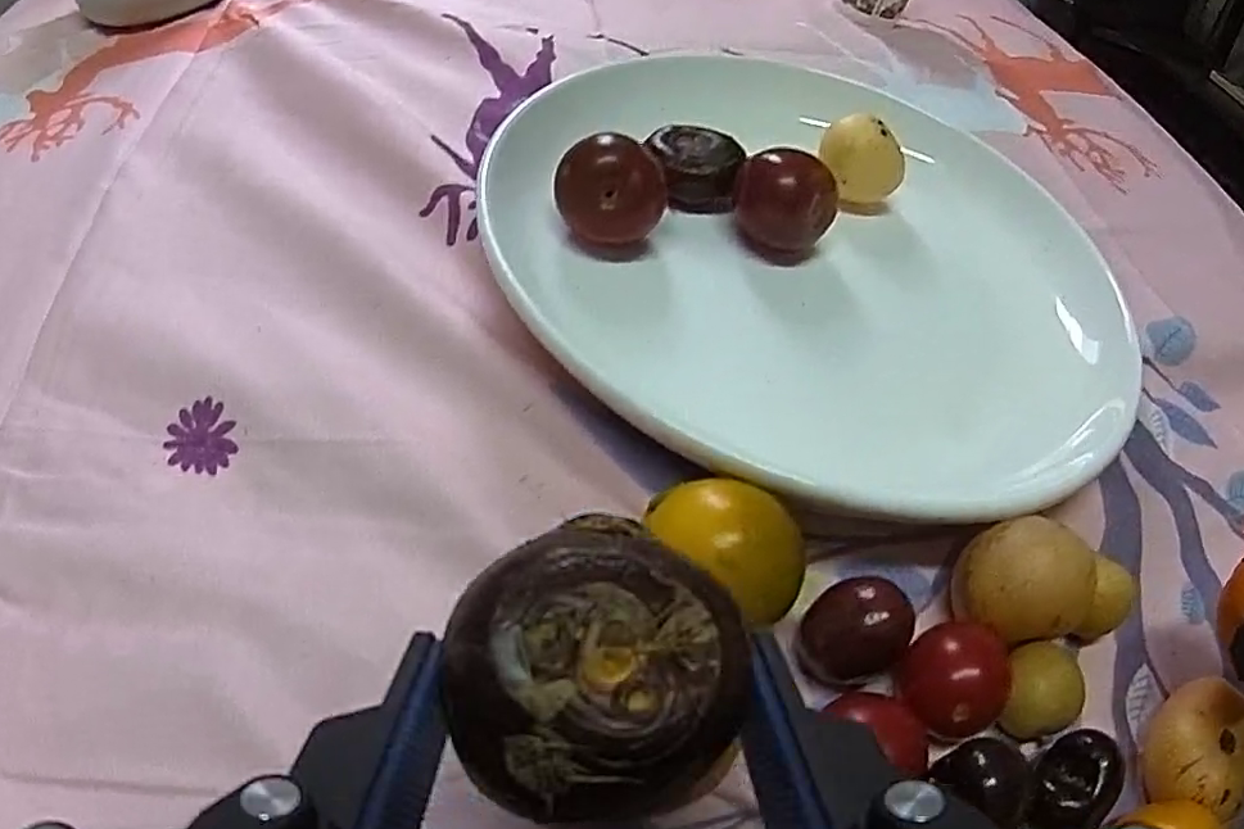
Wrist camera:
### Which edge of the photo, left or right, is the white plate located at column 949, row 361 nearer to? Return JSON.
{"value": "right"}

### To put the white plate located at column 949, row 361 dead centre, is aiming the camera a bit more to the right the correct fix? Return JSON.
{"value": "yes"}

